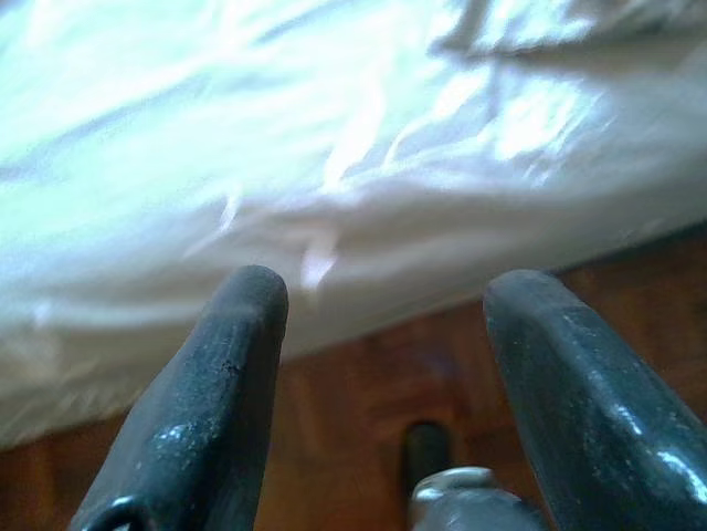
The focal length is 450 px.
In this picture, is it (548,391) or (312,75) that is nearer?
(548,391)

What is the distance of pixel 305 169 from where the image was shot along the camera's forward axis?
0.845 feet

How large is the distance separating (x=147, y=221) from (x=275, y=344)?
0.687 feet

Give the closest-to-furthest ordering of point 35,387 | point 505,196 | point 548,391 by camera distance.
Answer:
point 548,391
point 505,196
point 35,387

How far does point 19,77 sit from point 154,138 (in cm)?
10.4

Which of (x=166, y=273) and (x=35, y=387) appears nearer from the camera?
(x=166, y=273)

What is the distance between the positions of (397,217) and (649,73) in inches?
6.27

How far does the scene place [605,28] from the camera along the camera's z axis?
0.228 meters

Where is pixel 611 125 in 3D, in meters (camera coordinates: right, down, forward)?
(0.142, -0.079, 0.246)

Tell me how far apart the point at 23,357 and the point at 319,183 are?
0.729 ft

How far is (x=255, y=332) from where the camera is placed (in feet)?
0.235

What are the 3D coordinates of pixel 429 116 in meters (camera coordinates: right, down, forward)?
(0.041, -0.086, 0.253)

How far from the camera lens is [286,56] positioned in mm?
265

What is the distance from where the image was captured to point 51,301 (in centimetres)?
26.9

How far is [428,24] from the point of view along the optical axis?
0.256 metres

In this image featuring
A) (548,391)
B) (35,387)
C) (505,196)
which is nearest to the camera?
(548,391)

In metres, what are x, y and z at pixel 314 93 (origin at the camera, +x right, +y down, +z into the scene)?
(-0.025, -0.102, 0.261)

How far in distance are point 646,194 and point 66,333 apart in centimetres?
36.1

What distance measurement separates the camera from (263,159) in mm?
260

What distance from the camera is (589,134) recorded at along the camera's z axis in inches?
9.72

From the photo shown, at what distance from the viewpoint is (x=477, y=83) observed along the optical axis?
25.2 cm

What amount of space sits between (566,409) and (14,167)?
332 millimetres

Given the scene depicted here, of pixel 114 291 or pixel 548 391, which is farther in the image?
pixel 114 291
